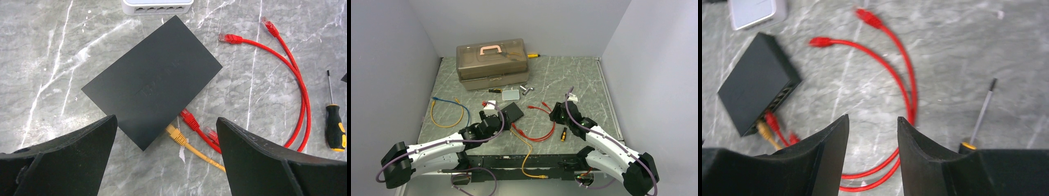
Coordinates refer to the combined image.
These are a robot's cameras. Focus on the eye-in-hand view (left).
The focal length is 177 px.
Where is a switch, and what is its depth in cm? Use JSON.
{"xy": [157, 7], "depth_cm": 25.0}
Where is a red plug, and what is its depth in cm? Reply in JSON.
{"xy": [189, 120], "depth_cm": 23.3}
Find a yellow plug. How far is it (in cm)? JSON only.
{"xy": [176, 135], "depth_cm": 22.4}
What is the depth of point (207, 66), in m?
0.245
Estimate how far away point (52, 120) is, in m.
0.202
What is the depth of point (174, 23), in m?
0.240
